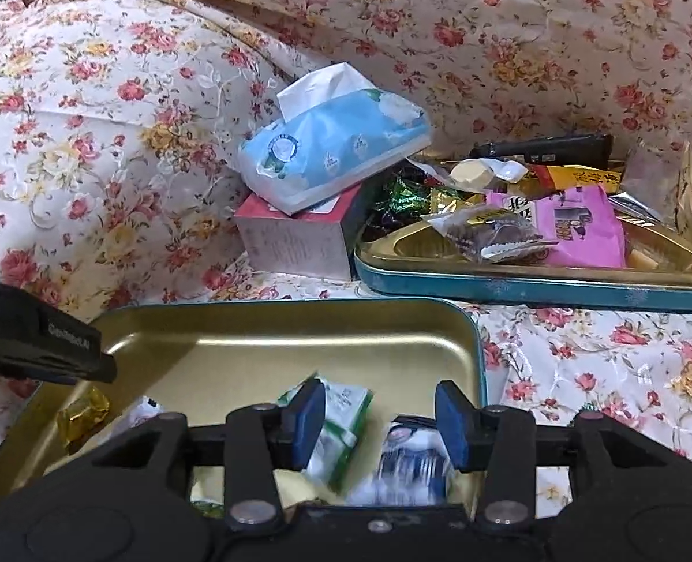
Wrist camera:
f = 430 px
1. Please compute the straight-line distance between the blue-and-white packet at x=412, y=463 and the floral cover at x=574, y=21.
I'd say 34.9 cm.
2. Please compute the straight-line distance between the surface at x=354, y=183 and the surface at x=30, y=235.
I'd say 25.4 cm.
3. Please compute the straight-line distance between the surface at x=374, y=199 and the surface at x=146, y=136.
I'd say 19.9 cm.
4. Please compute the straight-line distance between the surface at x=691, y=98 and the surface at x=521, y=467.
I'd say 39.5 cm.
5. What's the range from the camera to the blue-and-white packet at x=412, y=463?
About 18.1 cm.
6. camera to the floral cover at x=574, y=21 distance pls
About 27.2 cm.
